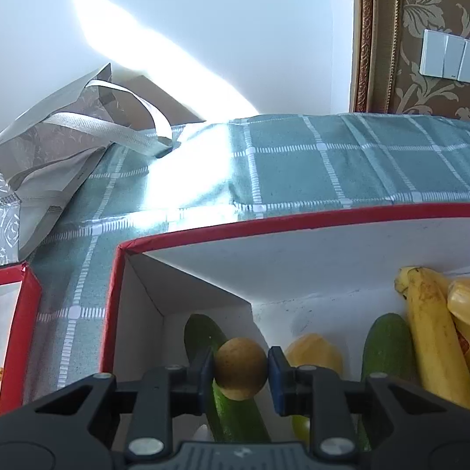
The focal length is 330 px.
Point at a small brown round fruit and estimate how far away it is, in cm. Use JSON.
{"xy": [239, 360], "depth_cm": 14.0}
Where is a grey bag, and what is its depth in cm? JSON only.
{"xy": [1, 198], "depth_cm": 26.6}
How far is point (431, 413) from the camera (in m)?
0.06
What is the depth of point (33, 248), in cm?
29.5
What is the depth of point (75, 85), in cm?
41.5
